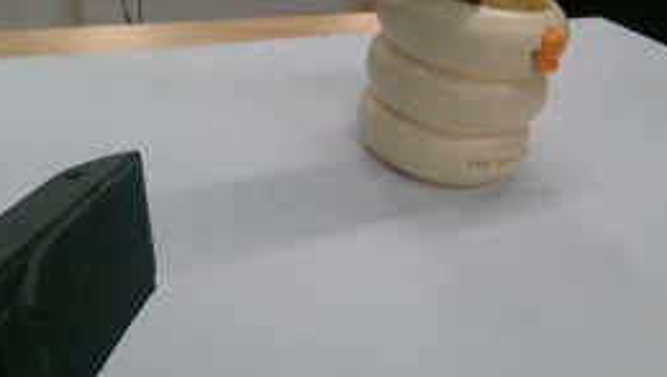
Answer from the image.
what is distance between point (201, 132) and the cup at (455, 83)
approx. 0.149 meters
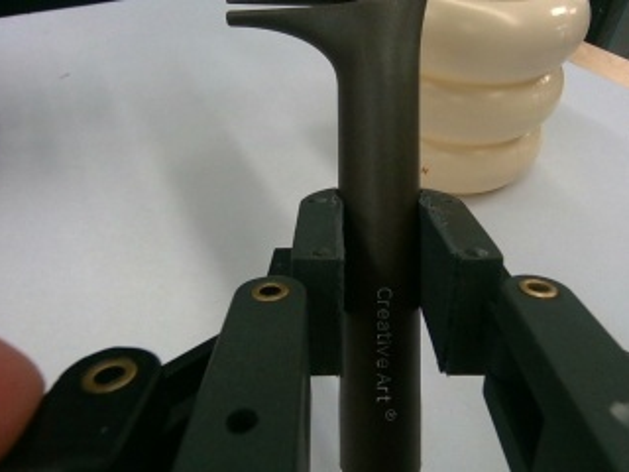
what is distance between the handle at (380, 197) and the cup at (496, 89)
approx. 0.136 meters
